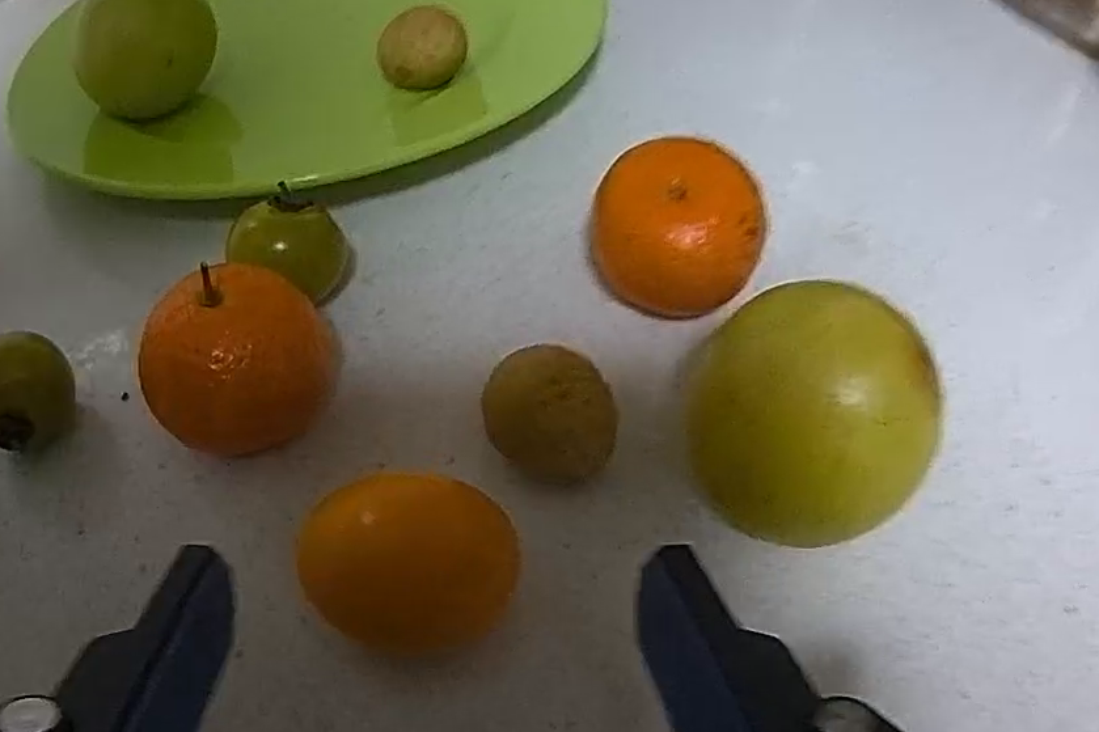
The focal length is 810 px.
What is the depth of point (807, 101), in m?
0.247
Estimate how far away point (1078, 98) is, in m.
0.251
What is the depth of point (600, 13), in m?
0.249
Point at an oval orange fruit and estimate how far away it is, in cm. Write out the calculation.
Location: (406, 562)
Opposite edges: (295, 566), (523, 566)
Size in pixels = 523 - 295 = 228 px
Actual size ≈ 3.8 cm
Distance from the camera = focal length × actual size / size in pixels = 810 × 3.8 / 228 = 13.5 cm
